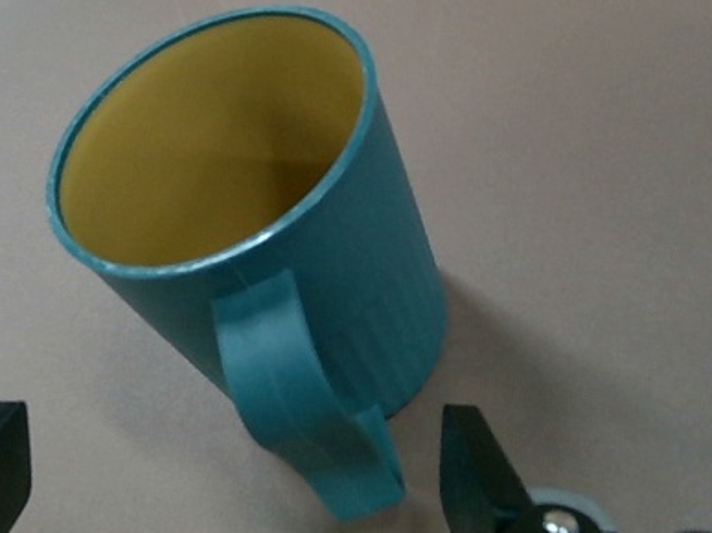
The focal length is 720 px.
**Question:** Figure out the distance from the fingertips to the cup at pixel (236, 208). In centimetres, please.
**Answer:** 8.2

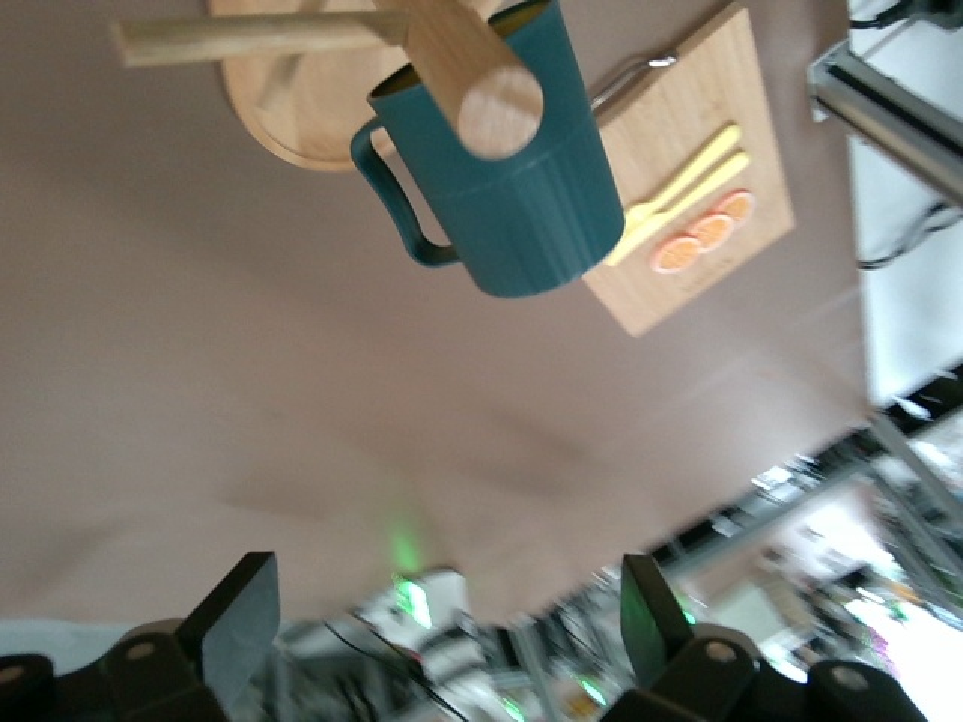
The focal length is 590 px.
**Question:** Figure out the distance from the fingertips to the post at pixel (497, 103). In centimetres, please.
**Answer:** 13.1

